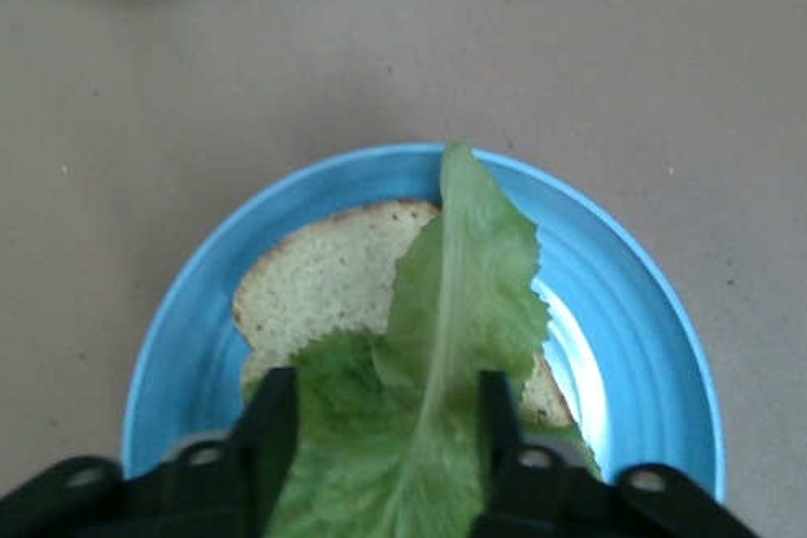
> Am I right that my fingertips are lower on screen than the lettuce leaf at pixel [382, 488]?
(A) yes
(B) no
B
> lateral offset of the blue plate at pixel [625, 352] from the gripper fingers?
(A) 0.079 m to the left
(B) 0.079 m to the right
B
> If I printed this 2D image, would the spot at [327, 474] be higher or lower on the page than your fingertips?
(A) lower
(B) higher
A
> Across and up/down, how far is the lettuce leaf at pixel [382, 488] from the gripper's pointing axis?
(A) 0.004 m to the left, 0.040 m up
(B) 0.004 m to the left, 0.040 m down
B
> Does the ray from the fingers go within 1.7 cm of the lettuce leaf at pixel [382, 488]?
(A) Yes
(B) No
B
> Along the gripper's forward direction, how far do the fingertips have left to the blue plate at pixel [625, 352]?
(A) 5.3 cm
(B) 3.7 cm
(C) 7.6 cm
A
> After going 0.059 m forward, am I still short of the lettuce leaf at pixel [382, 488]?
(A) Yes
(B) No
B
